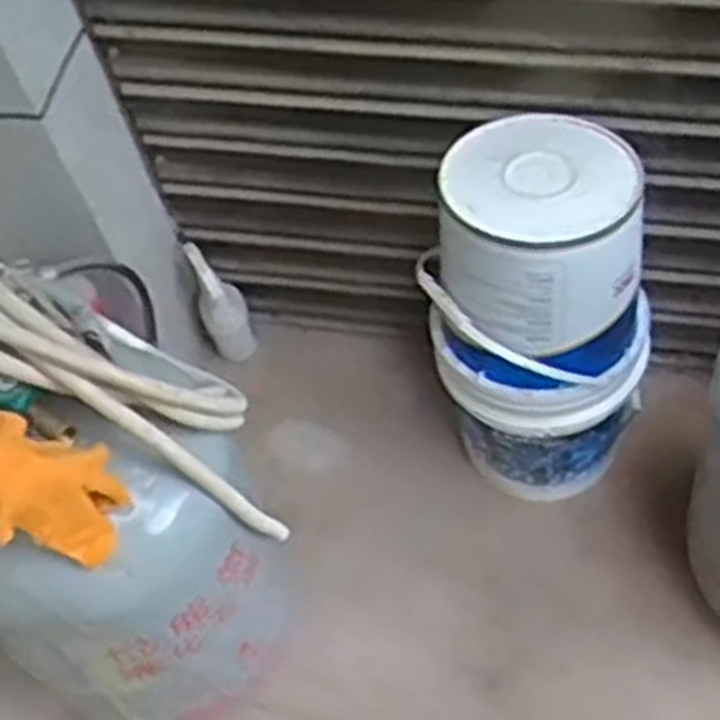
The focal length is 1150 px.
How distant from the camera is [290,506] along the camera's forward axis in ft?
5.67

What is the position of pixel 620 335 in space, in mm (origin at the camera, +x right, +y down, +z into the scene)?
(328, -31, 1426)

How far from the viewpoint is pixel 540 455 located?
1.59 meters

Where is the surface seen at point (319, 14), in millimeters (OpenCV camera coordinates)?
(-47, -418, 1389)

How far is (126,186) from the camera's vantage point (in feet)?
5.32

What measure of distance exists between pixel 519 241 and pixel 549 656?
0.62 m

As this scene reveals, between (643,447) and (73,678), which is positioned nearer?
(73,678)

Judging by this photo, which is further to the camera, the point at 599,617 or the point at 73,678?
the point at 599,617

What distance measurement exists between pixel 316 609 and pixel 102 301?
523mm

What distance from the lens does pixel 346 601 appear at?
165.1 centimetres

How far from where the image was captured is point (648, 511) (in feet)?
5.44

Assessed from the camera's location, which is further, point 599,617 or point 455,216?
point 599,617

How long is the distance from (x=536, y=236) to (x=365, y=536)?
2.062 ft

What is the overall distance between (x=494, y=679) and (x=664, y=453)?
1.390 feet

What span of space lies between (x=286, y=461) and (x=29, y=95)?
26.45 inches

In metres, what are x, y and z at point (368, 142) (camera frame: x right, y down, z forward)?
(0.013, -0.299, 1.571)

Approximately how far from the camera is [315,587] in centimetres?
165.8

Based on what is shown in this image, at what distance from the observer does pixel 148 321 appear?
1597mm

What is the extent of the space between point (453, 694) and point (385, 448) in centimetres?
41.3

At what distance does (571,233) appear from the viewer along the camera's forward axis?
49.89 inches

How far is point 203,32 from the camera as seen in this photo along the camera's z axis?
4.749 ft
